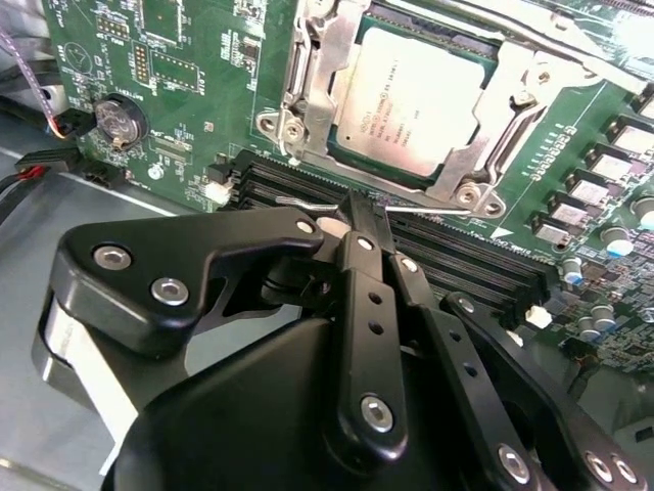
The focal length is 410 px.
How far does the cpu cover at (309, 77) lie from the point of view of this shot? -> 5.4 inches
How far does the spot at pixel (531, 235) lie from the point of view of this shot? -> 6.3 inches
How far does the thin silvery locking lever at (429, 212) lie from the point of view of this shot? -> 6.4 inches
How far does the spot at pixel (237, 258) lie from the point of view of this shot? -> 3.6 inches
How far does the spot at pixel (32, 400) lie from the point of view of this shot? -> 5.4 inches
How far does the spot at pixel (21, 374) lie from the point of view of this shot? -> 5.5 inches
